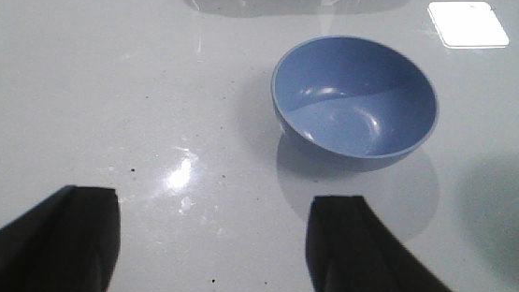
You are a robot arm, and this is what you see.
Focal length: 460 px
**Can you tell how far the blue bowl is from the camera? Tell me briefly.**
Looks like 0.433 m.

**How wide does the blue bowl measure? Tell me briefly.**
Roughly 0.131 m.

